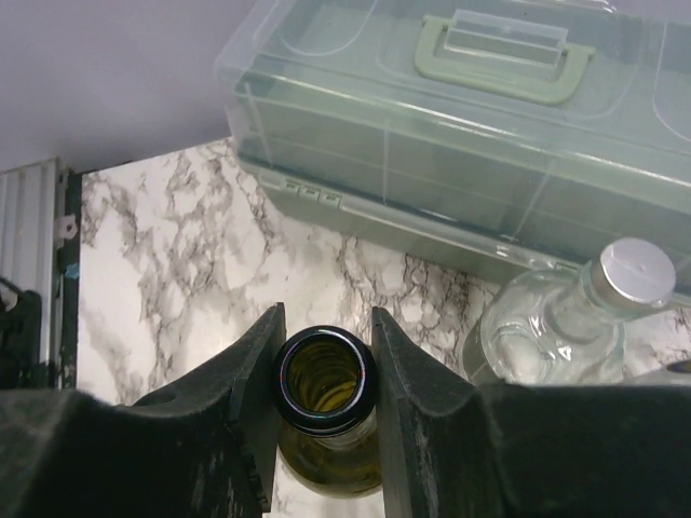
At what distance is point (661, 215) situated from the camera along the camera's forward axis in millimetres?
268

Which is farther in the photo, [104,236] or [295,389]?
[104,236]

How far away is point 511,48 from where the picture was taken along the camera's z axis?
297mm

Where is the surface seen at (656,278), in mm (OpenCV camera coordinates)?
(141, 8, 191)

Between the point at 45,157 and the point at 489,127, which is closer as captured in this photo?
the point at 489,127

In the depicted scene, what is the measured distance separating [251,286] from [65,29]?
0.32m

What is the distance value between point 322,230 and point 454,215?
0.602 ft

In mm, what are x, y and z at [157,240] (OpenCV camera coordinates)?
(-229, -26, 503)

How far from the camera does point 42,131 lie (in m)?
0.52

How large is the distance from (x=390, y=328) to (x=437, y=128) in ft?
0.66

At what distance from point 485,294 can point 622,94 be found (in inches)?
8.85

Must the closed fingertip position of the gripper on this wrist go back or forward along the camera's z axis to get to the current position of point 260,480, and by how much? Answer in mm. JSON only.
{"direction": "back", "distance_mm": 50}

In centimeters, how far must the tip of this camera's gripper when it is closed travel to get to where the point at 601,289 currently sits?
13.7

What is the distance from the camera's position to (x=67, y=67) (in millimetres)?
456

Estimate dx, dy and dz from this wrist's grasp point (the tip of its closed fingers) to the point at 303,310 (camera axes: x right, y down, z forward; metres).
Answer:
(-0.042, 0.032, 0.303)

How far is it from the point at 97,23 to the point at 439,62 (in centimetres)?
35.9

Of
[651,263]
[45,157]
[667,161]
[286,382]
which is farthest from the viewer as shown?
[45,157]

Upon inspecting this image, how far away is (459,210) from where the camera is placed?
343 mm

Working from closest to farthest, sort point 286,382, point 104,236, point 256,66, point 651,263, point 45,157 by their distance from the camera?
1. point 286,382
2. point 651,263
3. point 256,66
4. point 104,236
5. point 45,157

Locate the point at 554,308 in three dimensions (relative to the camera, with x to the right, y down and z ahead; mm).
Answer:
(126, 28, 257)

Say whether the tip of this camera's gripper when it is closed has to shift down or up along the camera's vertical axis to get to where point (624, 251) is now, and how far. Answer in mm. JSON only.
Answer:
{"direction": "up", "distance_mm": 24}

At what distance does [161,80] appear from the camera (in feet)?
1.64

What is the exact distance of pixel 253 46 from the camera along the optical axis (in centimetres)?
31.6

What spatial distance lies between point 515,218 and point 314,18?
0.22m

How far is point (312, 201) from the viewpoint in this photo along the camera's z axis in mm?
382

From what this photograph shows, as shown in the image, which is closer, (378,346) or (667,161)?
(378,346)

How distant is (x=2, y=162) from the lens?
1.793ft
